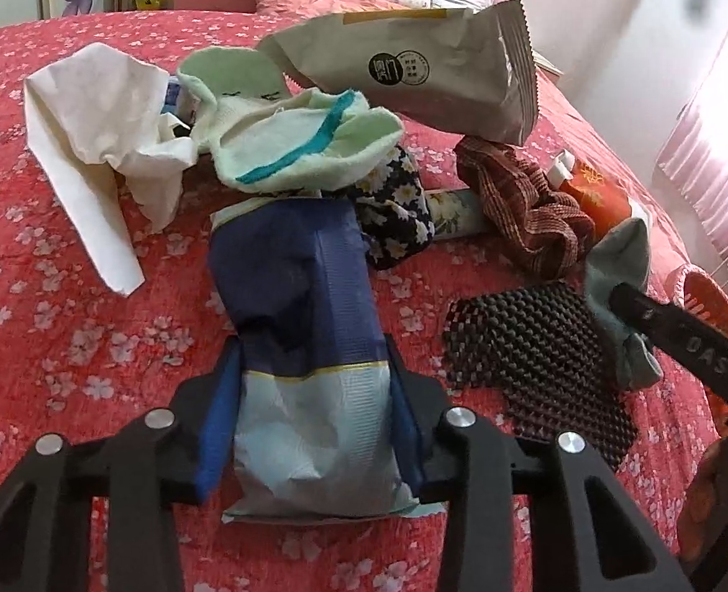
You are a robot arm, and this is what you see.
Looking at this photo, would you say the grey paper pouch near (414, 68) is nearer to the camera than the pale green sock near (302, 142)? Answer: no
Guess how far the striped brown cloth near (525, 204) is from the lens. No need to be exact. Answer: roughly 6 inches
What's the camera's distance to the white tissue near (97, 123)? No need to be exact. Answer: roughly 4 inches
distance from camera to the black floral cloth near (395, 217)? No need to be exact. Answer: roughly 5 inches
